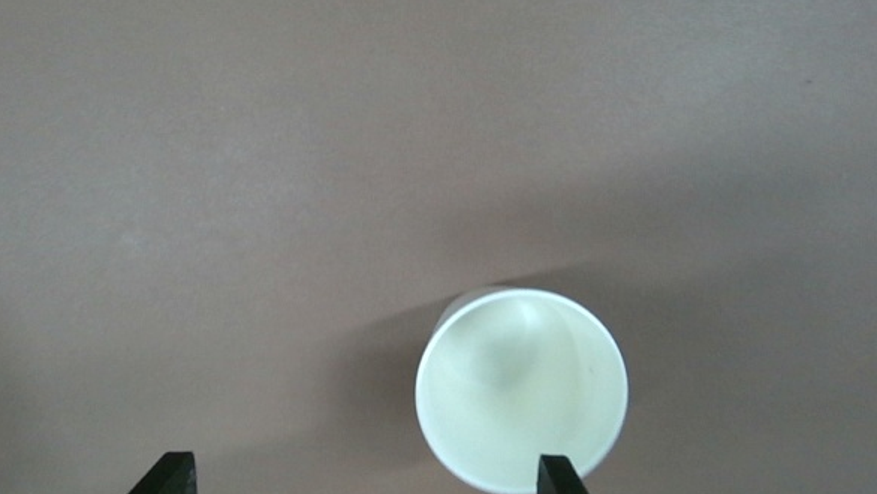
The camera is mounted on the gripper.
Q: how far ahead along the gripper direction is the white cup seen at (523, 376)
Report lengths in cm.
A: 12.8
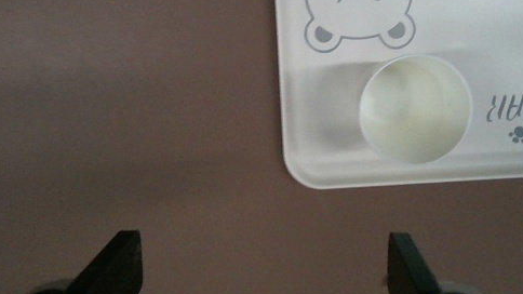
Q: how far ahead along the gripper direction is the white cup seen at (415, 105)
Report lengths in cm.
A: 20.3
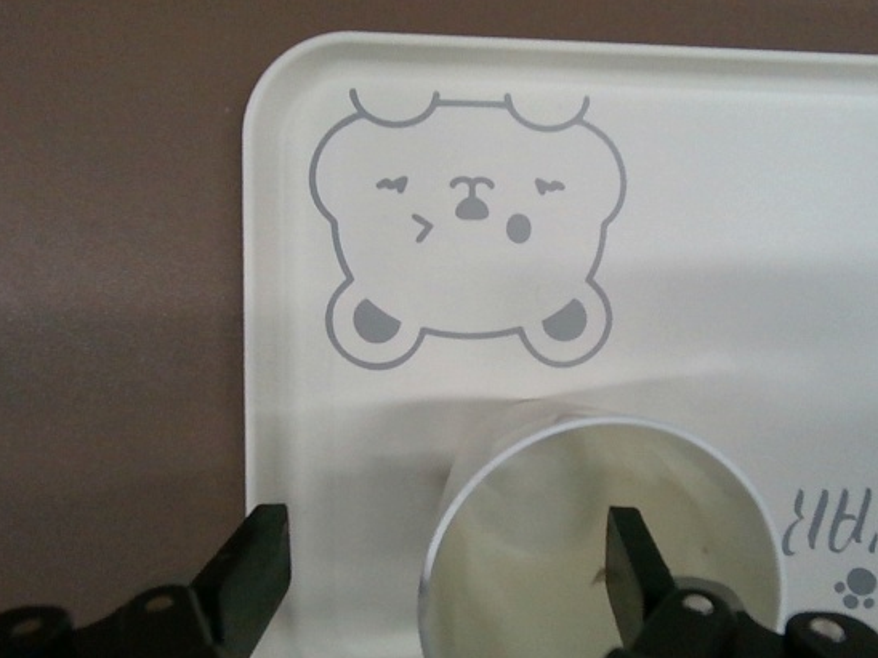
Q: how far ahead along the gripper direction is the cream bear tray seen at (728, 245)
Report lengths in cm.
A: 5.7
